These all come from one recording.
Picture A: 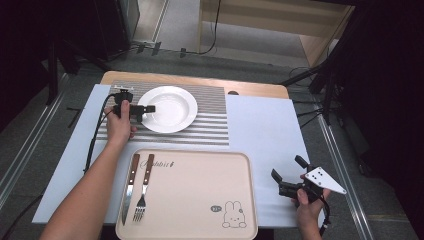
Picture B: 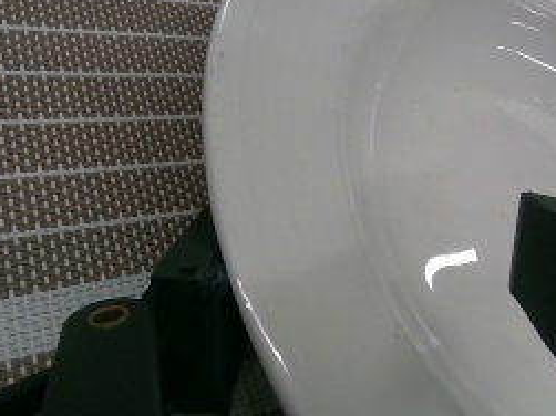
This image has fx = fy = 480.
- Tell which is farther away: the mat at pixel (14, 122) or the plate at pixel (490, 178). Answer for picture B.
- the plate
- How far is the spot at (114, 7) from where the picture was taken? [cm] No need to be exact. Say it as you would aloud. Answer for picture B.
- thirteen centimetres
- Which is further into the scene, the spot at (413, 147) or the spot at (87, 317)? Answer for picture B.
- the spot at (413, 147)
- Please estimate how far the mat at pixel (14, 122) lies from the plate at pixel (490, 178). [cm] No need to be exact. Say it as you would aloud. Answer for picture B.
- twelve centimetres
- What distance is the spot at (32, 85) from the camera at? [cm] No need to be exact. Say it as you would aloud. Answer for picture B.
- twelve centimetres
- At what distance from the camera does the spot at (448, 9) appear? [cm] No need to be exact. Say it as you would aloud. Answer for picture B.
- fourteen centimetres
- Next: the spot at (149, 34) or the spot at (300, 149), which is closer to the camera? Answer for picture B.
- the spot at (300, 149)
